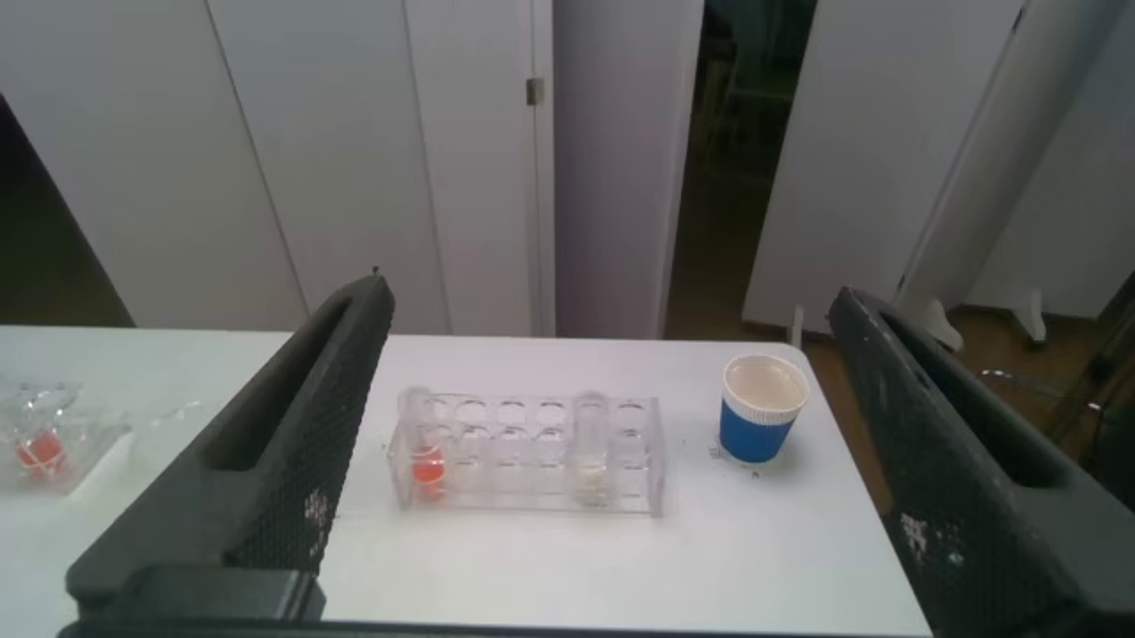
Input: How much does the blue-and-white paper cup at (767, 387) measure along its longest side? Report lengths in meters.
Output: 0.100 m end to end.
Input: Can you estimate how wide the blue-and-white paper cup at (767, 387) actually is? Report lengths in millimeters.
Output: That'd be about 65 mm.
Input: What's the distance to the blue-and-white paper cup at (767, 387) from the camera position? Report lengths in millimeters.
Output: Roughly 539 mm.
